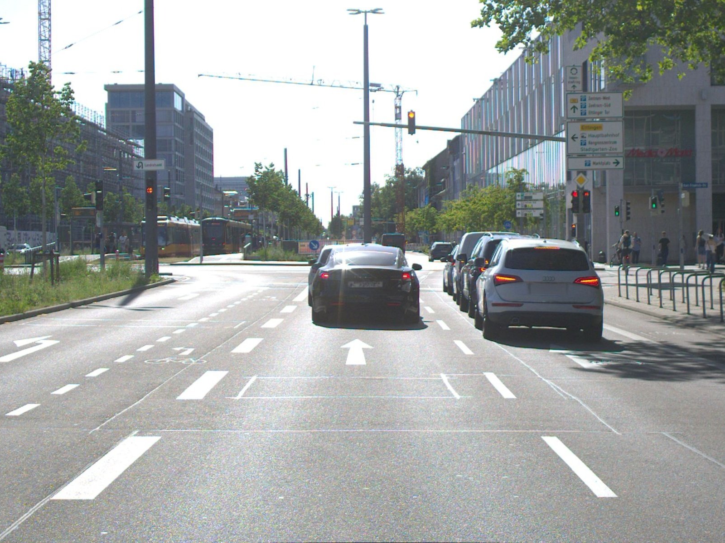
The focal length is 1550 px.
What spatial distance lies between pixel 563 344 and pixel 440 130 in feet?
107

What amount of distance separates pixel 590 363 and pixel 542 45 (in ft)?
47.7

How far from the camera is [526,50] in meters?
32.3

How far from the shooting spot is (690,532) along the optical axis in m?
8.24

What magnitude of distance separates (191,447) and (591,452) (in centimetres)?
295

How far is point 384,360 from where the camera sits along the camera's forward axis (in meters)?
19.8

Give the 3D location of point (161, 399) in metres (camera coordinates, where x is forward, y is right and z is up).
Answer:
(15.16, -1.95, -1.24)

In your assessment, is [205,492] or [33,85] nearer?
[205,492]

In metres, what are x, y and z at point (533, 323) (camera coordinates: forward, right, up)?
(24.20, 2.66, -0.80)

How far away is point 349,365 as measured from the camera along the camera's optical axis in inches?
751

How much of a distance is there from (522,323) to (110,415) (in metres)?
11.6

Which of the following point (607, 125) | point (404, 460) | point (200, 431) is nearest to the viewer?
point (404, 460)

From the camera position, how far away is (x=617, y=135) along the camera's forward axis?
55.3 metres

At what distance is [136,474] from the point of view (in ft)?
33.4

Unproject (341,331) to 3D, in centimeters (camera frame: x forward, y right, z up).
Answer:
(2609, -34, -99)

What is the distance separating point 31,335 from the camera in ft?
77.2

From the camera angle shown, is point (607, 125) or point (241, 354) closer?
point (241, 354)

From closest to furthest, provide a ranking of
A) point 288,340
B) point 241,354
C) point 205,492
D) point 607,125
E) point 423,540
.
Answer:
point 423,540 → point 205,492 → point 241,354 → point 288,340 → point 607,125

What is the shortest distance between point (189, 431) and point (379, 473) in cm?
290

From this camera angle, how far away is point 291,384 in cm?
1667

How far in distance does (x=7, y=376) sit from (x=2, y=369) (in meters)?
0.98

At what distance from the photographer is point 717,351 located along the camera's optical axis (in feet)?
75.8

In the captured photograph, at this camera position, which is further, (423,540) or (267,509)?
(267,509)
